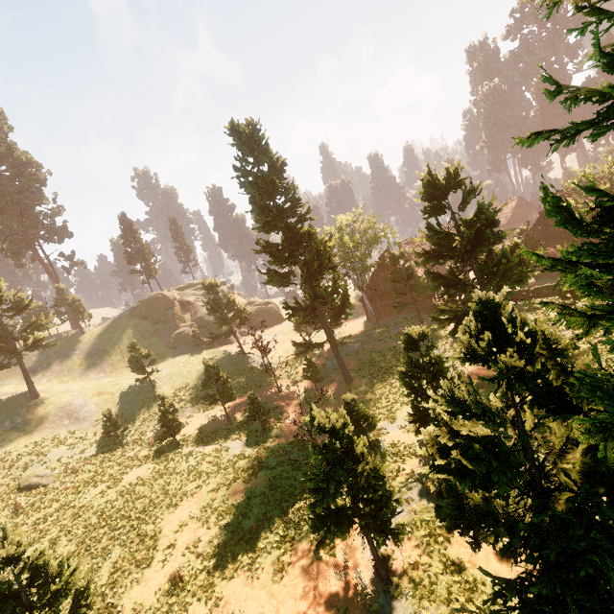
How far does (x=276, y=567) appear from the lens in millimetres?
11953

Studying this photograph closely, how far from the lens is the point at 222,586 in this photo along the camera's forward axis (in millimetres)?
12086

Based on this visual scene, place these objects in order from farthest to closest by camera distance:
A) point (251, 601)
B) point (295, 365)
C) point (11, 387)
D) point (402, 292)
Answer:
point (11, 387), point (295, 365), point (402, 292), point (251, 601)

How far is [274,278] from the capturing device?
25938 mm

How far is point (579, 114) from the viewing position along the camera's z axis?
75.5 m

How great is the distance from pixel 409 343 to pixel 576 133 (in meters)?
11.6

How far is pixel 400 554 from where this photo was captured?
1072 cm

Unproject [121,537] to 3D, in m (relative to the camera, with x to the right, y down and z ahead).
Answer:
(-9.68, 12.02, 16.00)

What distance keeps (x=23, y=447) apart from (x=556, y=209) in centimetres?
3944

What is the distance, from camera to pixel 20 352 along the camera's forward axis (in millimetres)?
32719

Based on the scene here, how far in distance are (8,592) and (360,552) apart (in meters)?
11.1

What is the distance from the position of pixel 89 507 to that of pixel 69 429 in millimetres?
15206

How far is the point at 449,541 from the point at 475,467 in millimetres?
8163

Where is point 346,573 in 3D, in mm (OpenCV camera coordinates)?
(1400, 9363, 10797)

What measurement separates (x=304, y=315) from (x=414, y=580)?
73.9ft

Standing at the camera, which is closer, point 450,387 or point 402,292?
point 450,387

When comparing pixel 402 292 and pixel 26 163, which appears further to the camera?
pixel 26 163

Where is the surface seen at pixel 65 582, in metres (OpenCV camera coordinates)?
(-7.25, 8.28, 9.22)

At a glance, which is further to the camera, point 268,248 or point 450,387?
point 268,248

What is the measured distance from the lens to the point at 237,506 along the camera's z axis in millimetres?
16547

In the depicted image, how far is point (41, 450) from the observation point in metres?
27.1

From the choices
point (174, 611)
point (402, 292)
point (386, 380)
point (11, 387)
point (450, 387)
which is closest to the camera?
point (450, 387)

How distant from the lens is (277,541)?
13.2 meters
